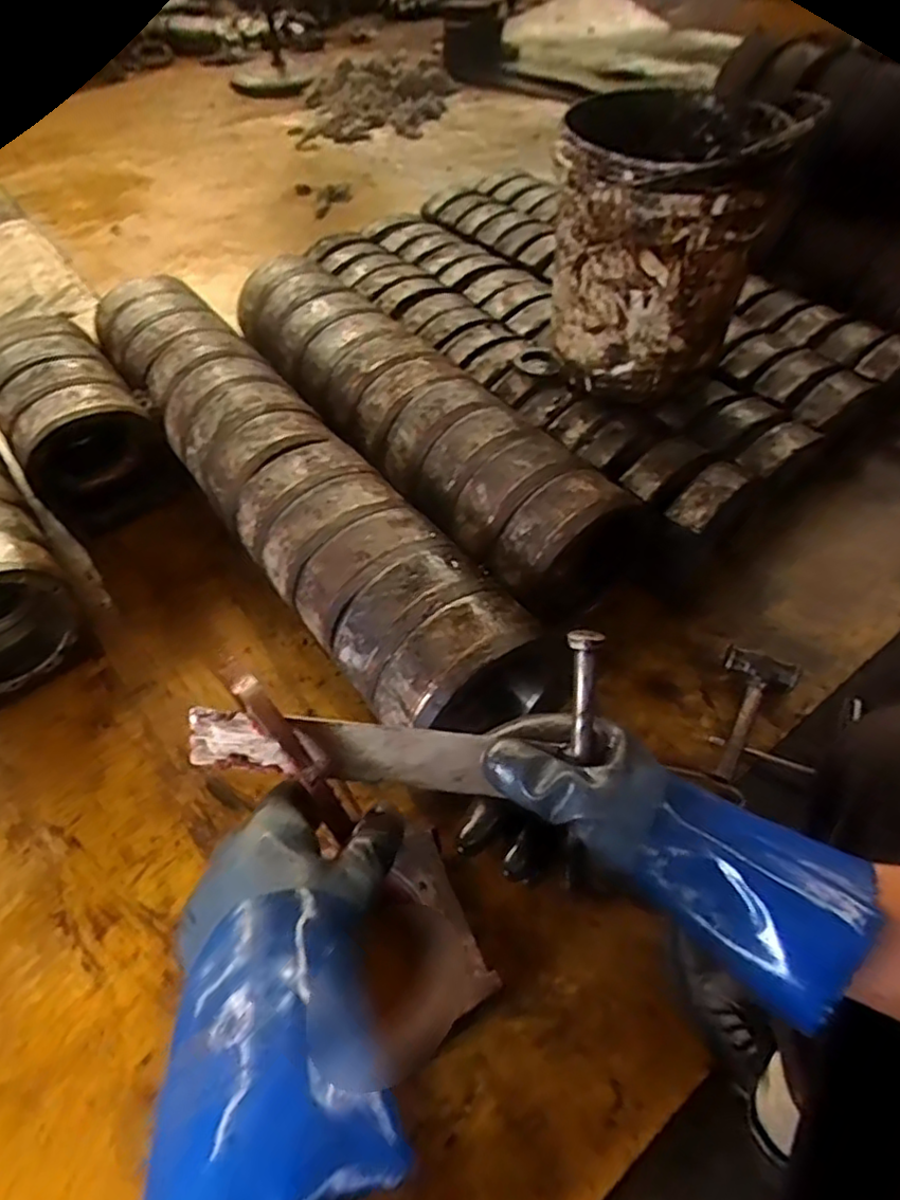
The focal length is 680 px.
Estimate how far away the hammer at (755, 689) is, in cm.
92.6
